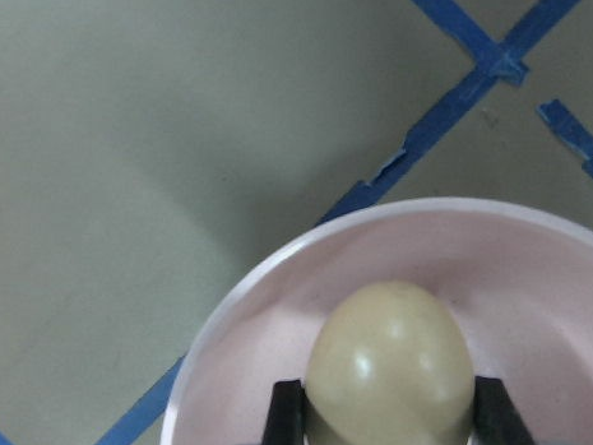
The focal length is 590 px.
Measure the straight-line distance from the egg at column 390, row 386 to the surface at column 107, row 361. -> about 5.1in
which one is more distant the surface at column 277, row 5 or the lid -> not in frame
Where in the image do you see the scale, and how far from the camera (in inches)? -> not in view
